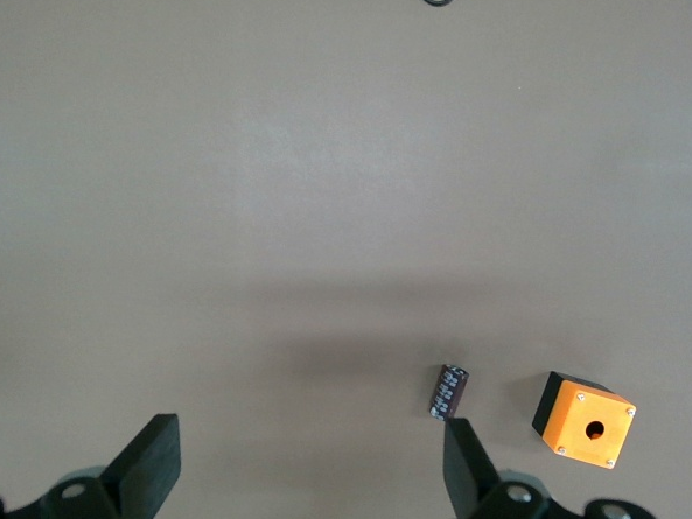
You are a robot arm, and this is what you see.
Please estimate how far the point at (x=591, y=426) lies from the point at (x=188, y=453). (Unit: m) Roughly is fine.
0.48 meters
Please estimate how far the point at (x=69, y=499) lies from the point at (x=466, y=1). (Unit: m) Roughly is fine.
0.57 meters
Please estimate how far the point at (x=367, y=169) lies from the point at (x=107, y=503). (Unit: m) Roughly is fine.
0.46 meters
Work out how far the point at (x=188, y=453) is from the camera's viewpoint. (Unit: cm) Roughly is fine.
56 centimeters
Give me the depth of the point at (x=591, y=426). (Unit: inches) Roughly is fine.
20 inches
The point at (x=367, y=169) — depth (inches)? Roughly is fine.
21 inches
